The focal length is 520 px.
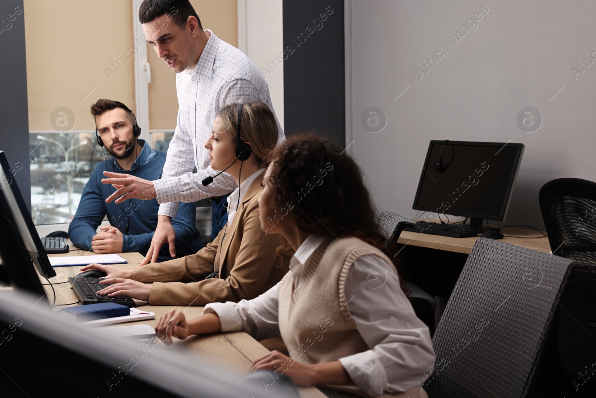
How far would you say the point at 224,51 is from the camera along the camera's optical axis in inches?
88.3

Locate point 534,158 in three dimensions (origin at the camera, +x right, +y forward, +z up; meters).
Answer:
(1.19, 2.61, 0.20)

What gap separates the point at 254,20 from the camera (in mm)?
3865

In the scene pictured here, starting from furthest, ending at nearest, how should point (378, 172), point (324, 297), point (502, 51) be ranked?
point (378, 172) > point (502, 51) > point (324, 297)

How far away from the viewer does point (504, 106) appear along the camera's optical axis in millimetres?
2753

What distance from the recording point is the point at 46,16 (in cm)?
329

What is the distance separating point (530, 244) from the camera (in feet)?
7.38

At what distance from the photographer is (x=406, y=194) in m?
3.39

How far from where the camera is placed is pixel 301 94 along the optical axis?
3723 millimetres

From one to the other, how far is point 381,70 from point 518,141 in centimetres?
118

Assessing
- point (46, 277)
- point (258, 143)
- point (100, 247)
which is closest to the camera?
point (46, 277)

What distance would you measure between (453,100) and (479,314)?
84.0 inches

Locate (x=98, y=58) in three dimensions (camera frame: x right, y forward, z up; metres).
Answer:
(-1.34, 3.47, 0.94)

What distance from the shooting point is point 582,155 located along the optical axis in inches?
94.9

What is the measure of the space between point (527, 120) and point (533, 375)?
6.52ft

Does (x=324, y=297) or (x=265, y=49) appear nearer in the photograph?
(x=324, y=297)

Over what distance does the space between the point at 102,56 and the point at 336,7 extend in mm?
1701

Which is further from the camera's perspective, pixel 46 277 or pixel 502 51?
pixel 502 51

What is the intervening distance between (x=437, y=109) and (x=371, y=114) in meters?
0.63

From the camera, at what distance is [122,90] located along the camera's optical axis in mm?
3613

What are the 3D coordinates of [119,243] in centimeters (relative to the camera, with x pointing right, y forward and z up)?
(-79, 229, -20)

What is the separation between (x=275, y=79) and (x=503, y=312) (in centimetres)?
292

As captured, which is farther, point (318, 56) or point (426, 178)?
point (318, 56)
